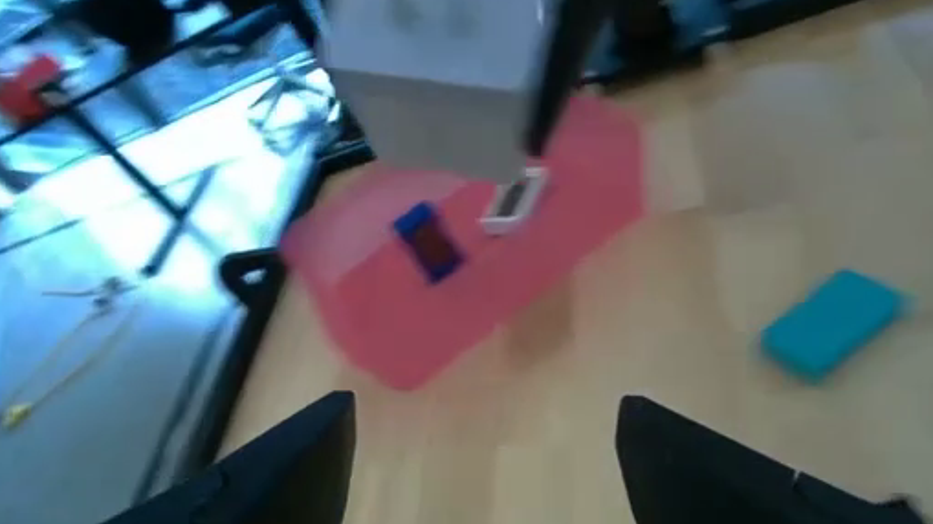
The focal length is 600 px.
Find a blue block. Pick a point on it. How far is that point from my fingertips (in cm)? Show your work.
Where the fingertips would meet: at (483, 419), depth: about 11.0 cm
Blue block: at (853, 306), depth: about 30.2 cm
Forward = object depth - fingertip depth = 30.2 - 11.0 = 19.2 cm
Right of the fingertips: about 20.8 cm
Down from the fingertips: about -2.4 cm
Total distance = sqrt(forward^2 + right^2 + down^2) = sqrt(19.2^2 + 20.8^2 + (-2.4)^2) = 28.4 cm
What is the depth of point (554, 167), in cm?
50.8
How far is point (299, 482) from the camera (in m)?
0.076
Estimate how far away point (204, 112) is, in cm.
369.8
